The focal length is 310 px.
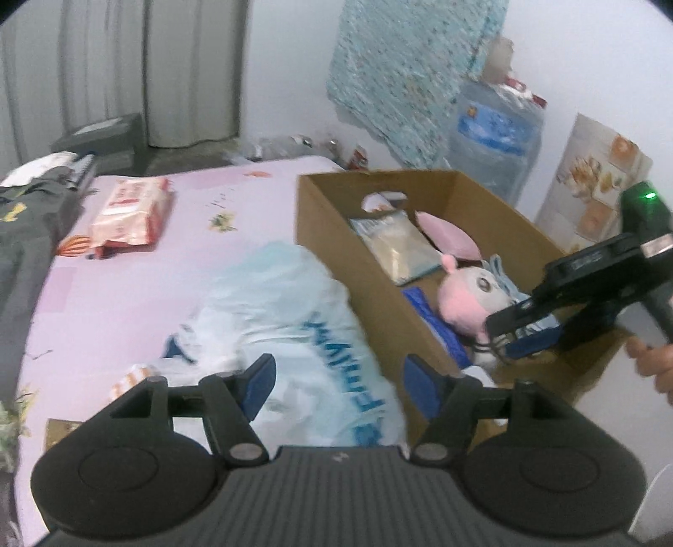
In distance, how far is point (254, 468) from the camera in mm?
53

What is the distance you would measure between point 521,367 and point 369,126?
1.53m

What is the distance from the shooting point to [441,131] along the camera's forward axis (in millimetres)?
1091

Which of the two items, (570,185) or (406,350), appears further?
(570,185)

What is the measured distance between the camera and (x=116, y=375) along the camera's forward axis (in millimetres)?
254

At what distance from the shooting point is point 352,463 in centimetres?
5.6

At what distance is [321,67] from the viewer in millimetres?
1700

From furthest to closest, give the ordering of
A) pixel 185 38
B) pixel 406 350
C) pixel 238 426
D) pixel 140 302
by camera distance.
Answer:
pixel 185 38 > pixel 140 302 > pixel 406 350 > pixel 238 426

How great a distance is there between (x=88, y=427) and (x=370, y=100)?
172.9 centimetres

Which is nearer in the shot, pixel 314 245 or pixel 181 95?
pixel 314 245

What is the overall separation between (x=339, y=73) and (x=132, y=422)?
6.729 ft

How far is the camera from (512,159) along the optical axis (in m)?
0.70

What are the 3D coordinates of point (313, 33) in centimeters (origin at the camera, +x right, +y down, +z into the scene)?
(-15.5, -158.6, 150.8)

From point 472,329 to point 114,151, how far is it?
74.25 inches

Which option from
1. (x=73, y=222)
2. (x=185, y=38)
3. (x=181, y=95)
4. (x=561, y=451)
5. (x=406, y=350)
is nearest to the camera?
(x=561, y=451)

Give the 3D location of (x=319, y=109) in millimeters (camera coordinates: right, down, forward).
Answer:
(-128, -1203, 1915)

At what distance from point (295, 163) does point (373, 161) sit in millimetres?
1044

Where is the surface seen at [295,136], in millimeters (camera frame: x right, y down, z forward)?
(-285, -985, 1906)

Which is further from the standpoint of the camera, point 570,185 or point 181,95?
point 181,95

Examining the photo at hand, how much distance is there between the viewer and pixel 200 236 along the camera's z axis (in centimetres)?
44.1

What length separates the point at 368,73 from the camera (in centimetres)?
139.0

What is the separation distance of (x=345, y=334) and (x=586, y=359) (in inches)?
12.52

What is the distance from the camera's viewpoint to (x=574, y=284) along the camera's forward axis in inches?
6.44
